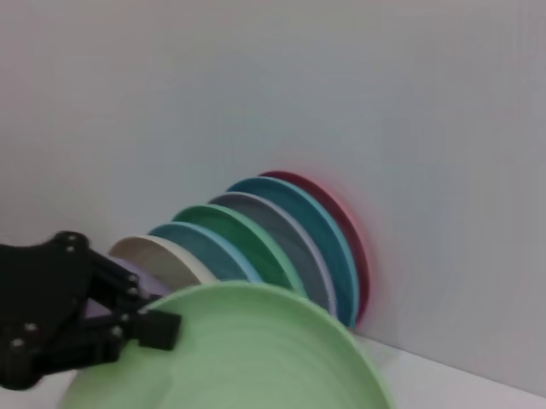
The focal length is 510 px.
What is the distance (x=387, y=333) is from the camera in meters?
0.55

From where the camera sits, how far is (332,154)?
496mm

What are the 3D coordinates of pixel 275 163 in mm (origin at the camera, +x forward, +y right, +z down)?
(543, -4, -45)

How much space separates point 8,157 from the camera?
2.820ft

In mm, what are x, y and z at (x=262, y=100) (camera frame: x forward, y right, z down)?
(515, -16, -106)

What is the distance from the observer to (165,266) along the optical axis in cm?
40.0

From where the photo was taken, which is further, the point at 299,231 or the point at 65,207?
the point at 65,207

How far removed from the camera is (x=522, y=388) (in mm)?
481

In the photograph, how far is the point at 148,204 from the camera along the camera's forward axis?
0.71m

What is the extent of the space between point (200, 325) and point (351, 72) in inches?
9.82

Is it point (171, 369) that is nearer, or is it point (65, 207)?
point (171, 369)

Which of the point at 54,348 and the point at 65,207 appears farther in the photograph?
the point at 65,207

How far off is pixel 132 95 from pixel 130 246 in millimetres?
259

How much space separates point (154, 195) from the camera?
691 millimetres

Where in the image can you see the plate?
(248, 359)

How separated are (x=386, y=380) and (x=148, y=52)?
428 millimetres

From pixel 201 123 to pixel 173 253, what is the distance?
23.5 centimetres

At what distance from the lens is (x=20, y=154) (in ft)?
2.73
